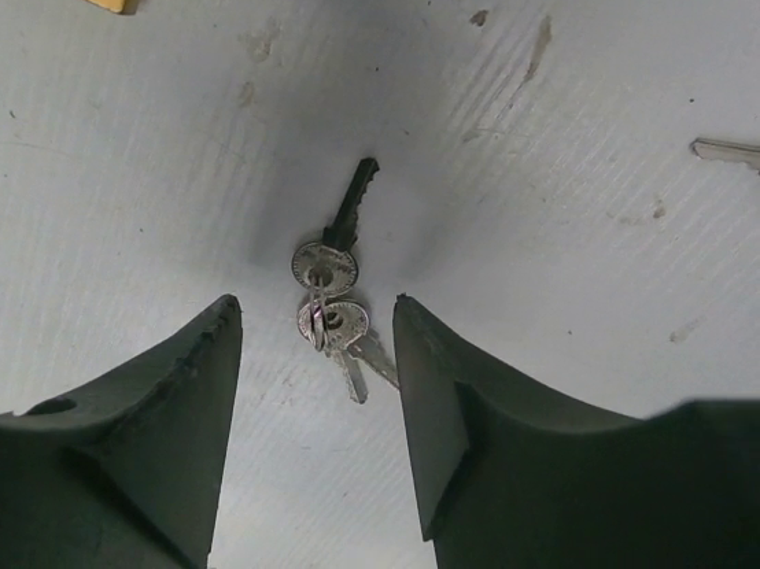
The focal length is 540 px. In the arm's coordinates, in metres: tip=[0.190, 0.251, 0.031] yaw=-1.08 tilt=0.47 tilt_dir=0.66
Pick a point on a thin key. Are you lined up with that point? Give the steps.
Thin key: pixel (340, 236)
Going straight down, the gripper lands at: (321, 287)
Gap right in the image ≈ 0.006 m
Gap up in the image ≈ 0.017 m
Image right, in the arm's axes = (cos(yaw), sin(yaw)) = (cos(-1.08), sin(-1.08)) = (0.471, -0.882)
Image up, in the arm's axes = (-sin(yaw), cos(yaw)) = (0.882, 0.471)
Move = gap right × image right + gap up × image up = 0.006 × (0.471, -0.882) + 0.017 × (0.882, 0.471) = (0.018, 0.003) m
New position = tip + move = (0.190, 0.251) + (0.018, 0.003) = (0.208, 0.254) m
Distance to move = √(0.018² + 0.003²) = 0.018 m
Lined up (within 0.02 m)? 0.018 < 0.02, so yes
